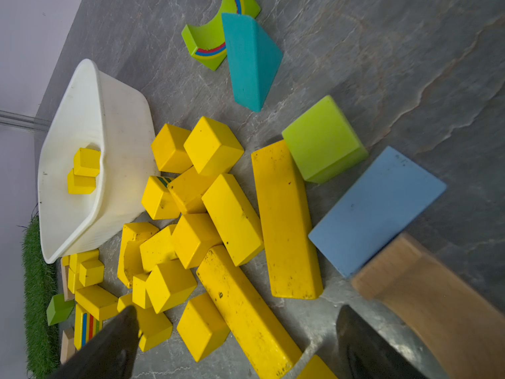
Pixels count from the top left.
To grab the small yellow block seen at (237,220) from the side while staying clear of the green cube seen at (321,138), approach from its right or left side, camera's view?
Left.
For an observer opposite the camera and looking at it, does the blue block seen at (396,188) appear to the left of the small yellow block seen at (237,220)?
Yes.
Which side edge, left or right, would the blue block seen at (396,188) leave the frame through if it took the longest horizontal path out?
Left.
